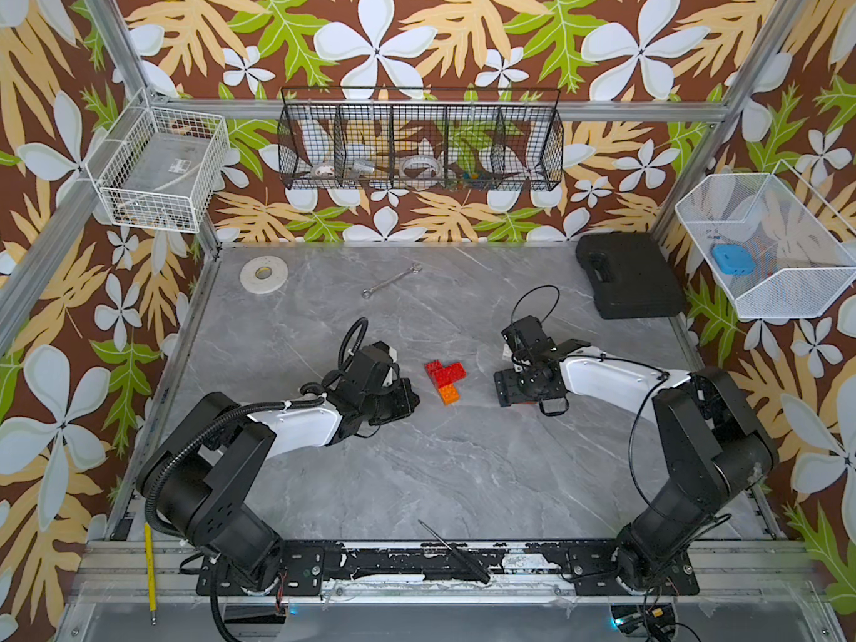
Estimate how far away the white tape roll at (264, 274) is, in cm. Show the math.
Actual size ≈ 12.7 cm
Opposite edges: (239, 274), (290, 274)
Size in the image = 290 - 239 = 51 px
Focal length ≈ 460 px
Depth = focal length × actual size / size in the image = 460 × 12.7 / 51 = 114.5 cm
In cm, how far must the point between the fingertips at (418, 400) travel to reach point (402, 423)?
5.9
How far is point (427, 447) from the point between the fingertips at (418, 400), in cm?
9.2
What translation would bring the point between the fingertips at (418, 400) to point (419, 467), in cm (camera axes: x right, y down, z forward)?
0.1, 11.7, -4.5
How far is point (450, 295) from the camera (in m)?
1.13
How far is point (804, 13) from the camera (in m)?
0.79
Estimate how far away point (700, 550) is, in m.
0.78
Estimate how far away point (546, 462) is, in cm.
87.4
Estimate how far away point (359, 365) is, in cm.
72.5
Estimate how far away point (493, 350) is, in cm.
102.6
